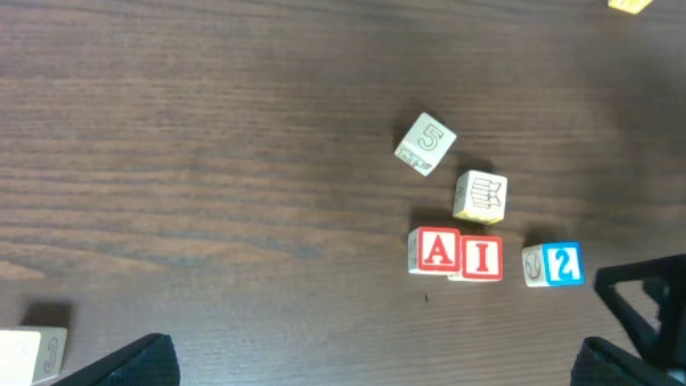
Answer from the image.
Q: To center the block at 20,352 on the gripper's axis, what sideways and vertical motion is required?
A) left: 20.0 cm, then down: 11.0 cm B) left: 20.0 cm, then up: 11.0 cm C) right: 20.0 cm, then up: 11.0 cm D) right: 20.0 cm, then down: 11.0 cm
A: A
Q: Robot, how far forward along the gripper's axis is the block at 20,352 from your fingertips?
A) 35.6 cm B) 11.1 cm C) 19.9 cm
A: B
